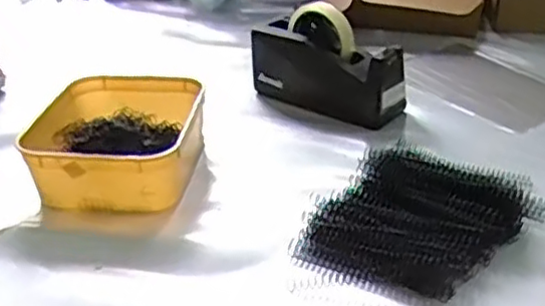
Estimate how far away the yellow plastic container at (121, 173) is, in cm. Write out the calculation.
Opposite edges: (16, 144), (203, 144)
Physical span ≈ 20.4 cm
Span in the image = 203 − 16 = 187 px
Focal length ≈ 670 px
Distance = focal length × physical span / span in the image = 670 × 20.4 / 187 = 73.1 cm
